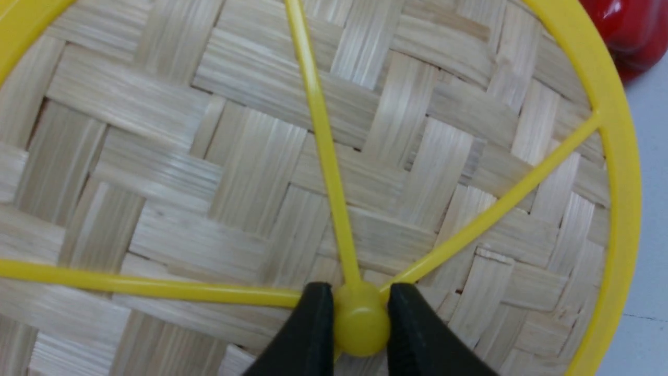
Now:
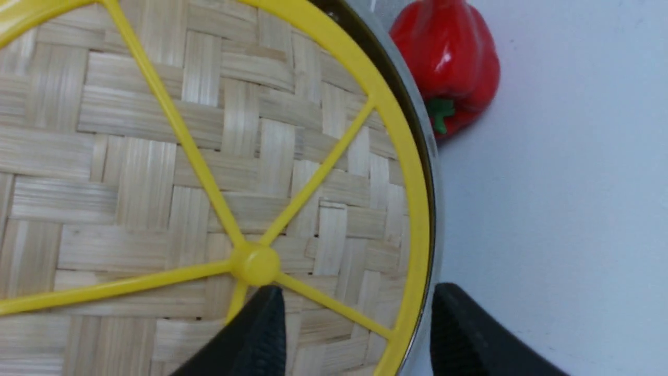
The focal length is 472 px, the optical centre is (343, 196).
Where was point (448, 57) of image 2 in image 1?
[618, 7]
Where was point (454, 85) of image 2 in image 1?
[621, 39]
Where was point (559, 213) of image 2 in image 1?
out of view
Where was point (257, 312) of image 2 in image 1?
on the gripper
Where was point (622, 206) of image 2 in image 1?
out of view
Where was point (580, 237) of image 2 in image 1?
out of view
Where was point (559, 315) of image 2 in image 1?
out of view
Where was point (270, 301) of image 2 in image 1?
on the gripper
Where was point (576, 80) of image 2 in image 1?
out of view
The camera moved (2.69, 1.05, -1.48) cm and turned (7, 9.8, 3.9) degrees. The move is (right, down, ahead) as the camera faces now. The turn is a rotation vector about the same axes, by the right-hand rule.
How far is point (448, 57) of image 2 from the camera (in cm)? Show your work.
Match in image 1: (618, 7)
Lens distortion: small
Corrected for the turn = (618, 7) rotated by (-7, -9.8, -3.9) degrees = (501, 69)
Shift in x = 501 − 448 = 53 px
Pixels from centre = 501 − 343 = 158 px
Depth = (focal length × move right − pixels from centre × move ahead) / shift = (472 × 2.69 − 158 × (-1.48)) / 53 = (1269.68 − (-233.84)) / 53 = 1503.52 / 53 = 28.4 cm
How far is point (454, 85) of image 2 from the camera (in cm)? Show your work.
Match in image 1: (621, 39)
Lens distortion: small
Corrected for the turn = (621, 39) rotated by (-7, -9.8, -3.9) degrees = (507, 96)
Shift in x = 507 − 454 = 53 px
Pixels from centre = 507 − 343 = 164 px
Depth = (focal length × move right − pixels from centre × move ahead) / shift = (472 × 2.69 − 164 × (-1.48)) / 53 = (1269.68 − (-242.72)) / 53 = 1512.4 / 53 = 28.5 cm
